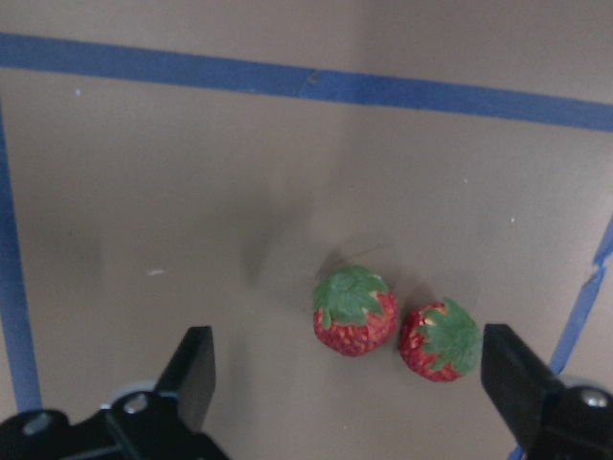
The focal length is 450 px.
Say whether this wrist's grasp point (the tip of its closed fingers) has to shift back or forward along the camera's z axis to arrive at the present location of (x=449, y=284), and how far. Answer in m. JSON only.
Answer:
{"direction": "forward", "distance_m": 0.031}

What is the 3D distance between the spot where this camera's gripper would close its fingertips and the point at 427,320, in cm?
3.7

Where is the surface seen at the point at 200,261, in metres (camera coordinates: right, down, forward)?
(-0.043, 0.012, 0.169)

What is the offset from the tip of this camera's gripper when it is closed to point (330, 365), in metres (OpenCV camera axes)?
(-0.004, 0.022, 0.041)

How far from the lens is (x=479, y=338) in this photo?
6.96 inches

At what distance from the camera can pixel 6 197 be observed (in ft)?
0.489

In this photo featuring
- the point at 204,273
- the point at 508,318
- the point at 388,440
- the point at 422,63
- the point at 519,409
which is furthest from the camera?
the point at 388,440

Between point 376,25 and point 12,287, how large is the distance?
15.7 cm

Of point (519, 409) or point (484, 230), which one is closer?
point (519, 409)

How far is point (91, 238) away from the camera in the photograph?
0.522 feet

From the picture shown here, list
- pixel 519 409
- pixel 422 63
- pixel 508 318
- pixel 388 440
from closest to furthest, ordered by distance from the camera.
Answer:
1. pixel 519 409
2. pixel 422 63
3. pixel 508 318
4. pixel 388 440

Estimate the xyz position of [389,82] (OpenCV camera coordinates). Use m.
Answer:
(0.025, -0.049, 0.151)

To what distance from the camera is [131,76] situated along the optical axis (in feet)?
0.457

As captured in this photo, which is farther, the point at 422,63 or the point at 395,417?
the point at 395,417

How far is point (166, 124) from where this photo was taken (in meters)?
0.147

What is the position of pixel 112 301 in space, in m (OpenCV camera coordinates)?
(-0.077, 0.028, 0.171)

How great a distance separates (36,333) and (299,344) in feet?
0.337

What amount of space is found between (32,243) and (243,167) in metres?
0.079

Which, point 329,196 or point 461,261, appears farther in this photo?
point 461,261

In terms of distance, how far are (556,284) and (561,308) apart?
15 millimetres

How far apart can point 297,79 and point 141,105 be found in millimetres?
51

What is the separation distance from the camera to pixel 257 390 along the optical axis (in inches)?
7.85

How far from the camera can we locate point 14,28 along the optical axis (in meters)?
0.130

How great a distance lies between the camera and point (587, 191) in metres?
0.181

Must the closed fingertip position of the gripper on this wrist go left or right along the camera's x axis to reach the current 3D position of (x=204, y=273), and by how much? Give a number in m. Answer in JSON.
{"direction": "left", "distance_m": 0.053}

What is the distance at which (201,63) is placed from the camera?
0.462 feet

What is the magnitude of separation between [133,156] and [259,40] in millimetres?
56
